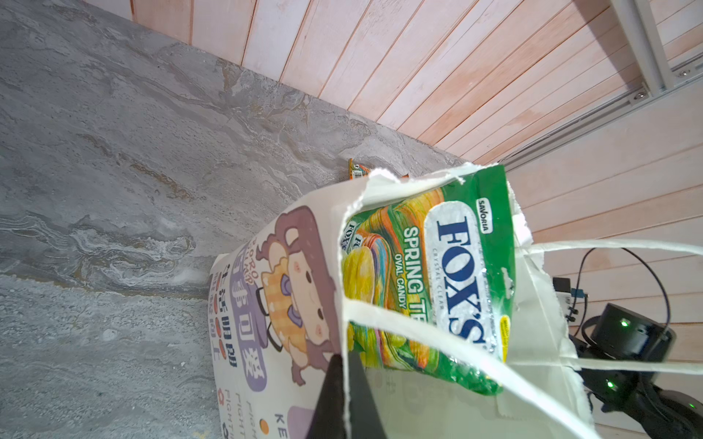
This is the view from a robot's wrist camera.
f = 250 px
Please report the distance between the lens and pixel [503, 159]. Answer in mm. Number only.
750
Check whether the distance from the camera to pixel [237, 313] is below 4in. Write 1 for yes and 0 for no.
0
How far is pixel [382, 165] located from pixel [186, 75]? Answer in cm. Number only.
35.5
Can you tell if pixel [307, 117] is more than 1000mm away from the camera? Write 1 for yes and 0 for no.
0
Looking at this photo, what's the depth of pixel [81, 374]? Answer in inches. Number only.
8.4
